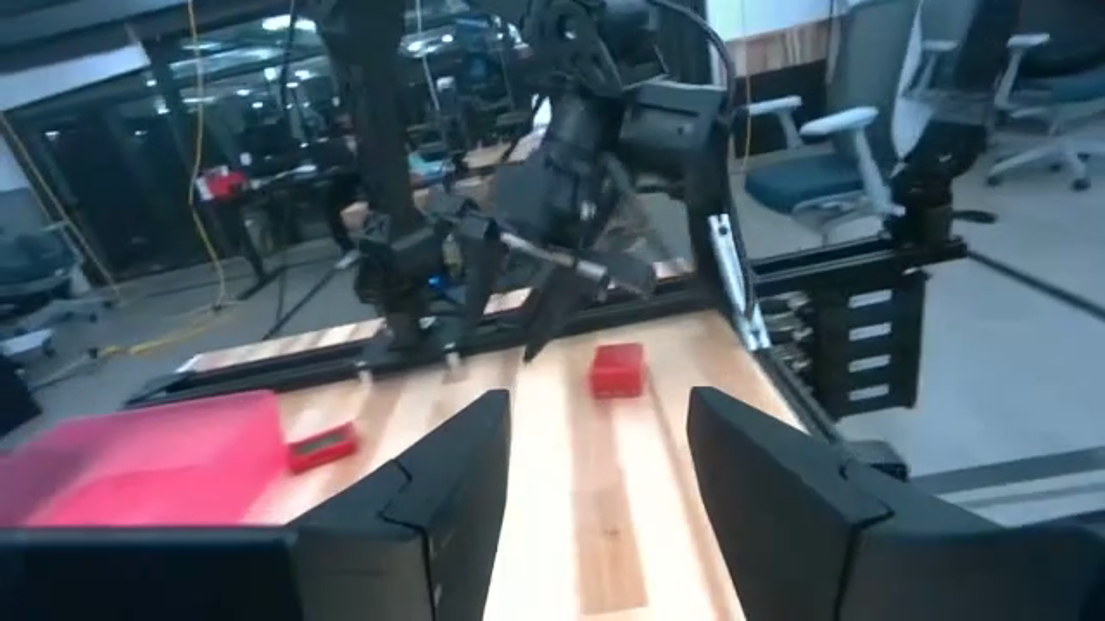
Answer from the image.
I'd like to know the width of the red plug block at (618, 359). I need it in m.

0.049

